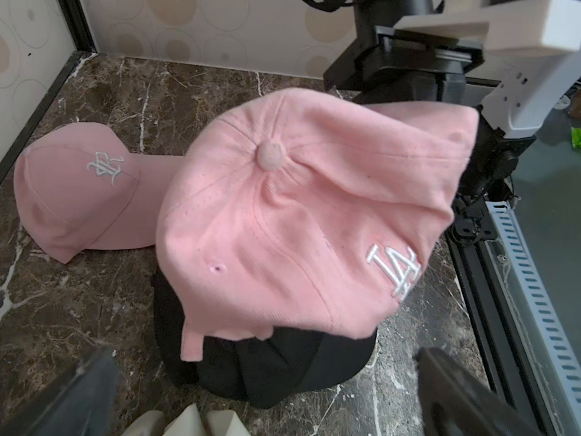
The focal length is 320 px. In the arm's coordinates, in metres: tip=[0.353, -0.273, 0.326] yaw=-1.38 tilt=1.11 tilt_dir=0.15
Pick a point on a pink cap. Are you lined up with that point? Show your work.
Pink cap: at (306, 211)
Spot straight below the gripper: (243, 413)
Gap right in the picture ≈ 0.023 m
Gap up in the picture ≈ 0.067 m
Picture right, in the arm's axes = (cos(yaw), sin(yaw)) = (cos(-1.38), sin(-1.38)) = (0.190, -0.982)
Picture up, in the arm's axes = (-sin(yaw), cos(yaw)) = (0.982, 0.190)
Move = gap right · picture right + gap up · picture up = 0.023 · (0.190, -0.982) + 0.067 · (0.982, 0.190) = (0.070, -0.010) m
New position = tip + move = (0.353, -0.273) + (0.070, -0.010) = (0.423, -0.283) m
Length of the move = √(0.070² + (-0.010)²) = 0.071 m
Lined up (within 0.02 m)? 0.071 ≥ 0.02, so no
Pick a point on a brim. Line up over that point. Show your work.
Brim: at (131, 232)
Spot straight below the gripper: (243, 413)
Gap right in the picture ≈ -0.165 m
Gap up in the picture ≈ 0.197 m
Picture right, in the arm's axes = (cos(yaw), sin(yaw)) = (cos(-1.38), sin(-1.38)) = (0.190, -0.982)
Picture up, in the arm's axes = (-sin(yaw), cos(yaw)) = (0.982, 0.190)
Move = gap right · picture right + gap up · picture up = -0.165 · (0.190, -0.982) + 0.197 · (0.982, 0.190) = (0.162, 0.199) m
New position = tip + move = (0.353, -0.273) + (0.162, 0.199) = (0.515, -0.074) m
Length of the move = √(0.162² + 0.199²) = 0.257 m
Lined up before moving (within 0.02 m)? 0.257 ≥ 0.02, so no
